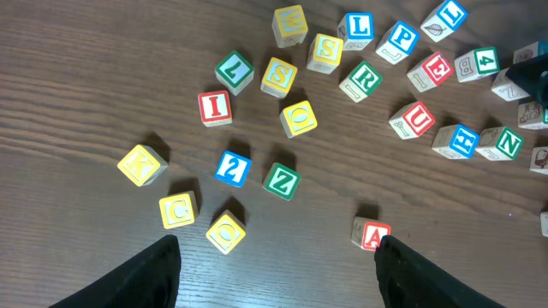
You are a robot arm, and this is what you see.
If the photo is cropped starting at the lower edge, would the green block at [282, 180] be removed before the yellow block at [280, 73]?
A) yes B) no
A
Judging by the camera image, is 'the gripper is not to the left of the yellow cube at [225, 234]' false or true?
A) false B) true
B
